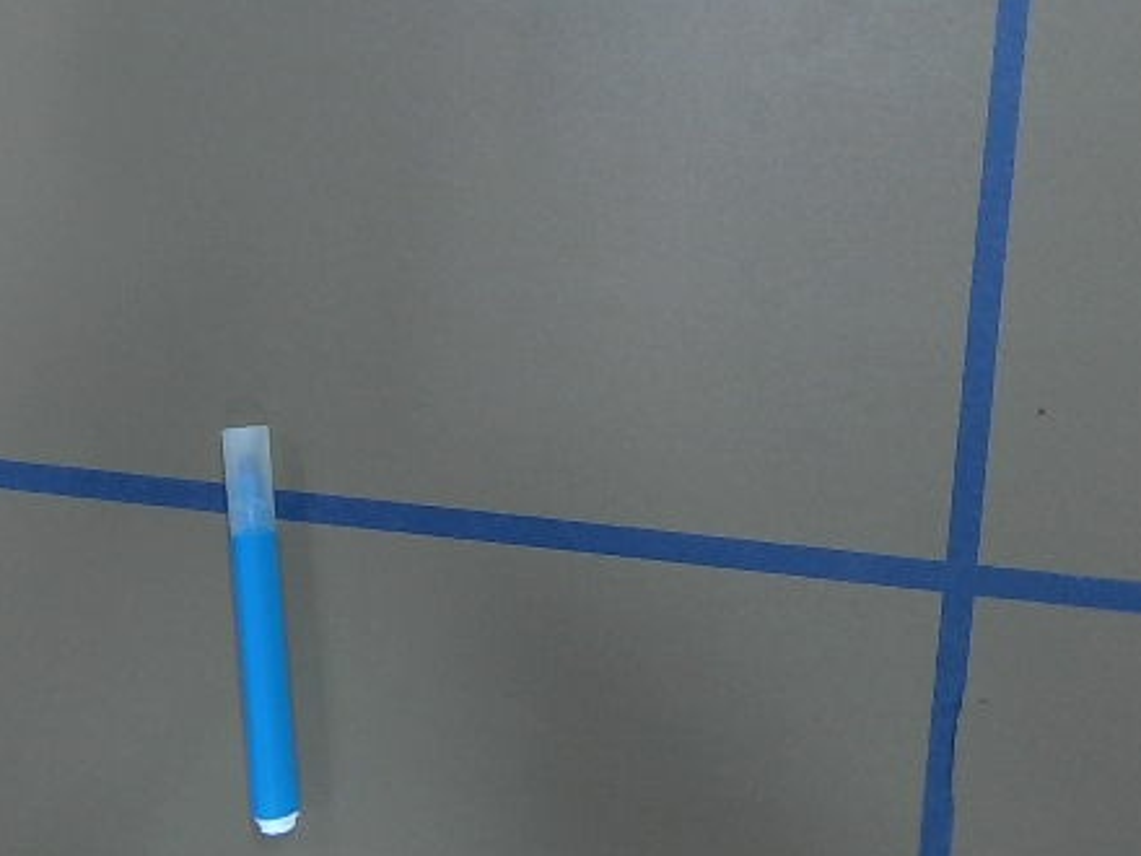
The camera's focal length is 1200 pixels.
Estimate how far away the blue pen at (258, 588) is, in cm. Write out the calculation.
Actual size ≈ 13.1 cm
Endpoints: (245, 429), (278, 832)
Size in the image = √((278 - 245)² + (832 - 429)²) = 404 px
Distance = focal length · actual size / size in the image = 1200 · 13.1 / 404 = 38.9 cm
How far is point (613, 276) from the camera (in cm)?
40.2
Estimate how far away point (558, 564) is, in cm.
39.9
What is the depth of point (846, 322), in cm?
39.6
